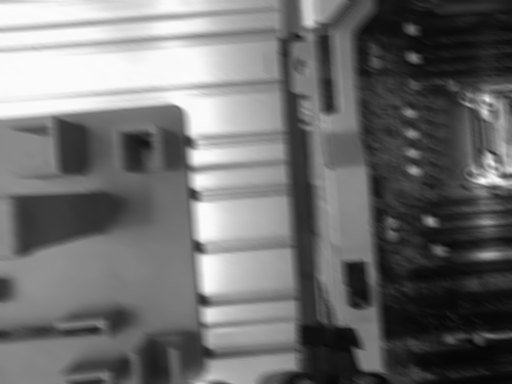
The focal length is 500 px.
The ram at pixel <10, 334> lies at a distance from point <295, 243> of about 21.6 centimeters.
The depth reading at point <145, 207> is 37.6 centimeters.
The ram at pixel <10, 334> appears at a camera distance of 37.5 centimeters.
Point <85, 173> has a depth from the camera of 37.7 centimeters.
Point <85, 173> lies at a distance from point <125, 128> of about 6.5 centimeters.
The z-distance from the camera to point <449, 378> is 35.3 centimeters.
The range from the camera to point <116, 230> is 37.7 centimeters.
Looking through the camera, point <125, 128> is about 33.5 centimeters away.
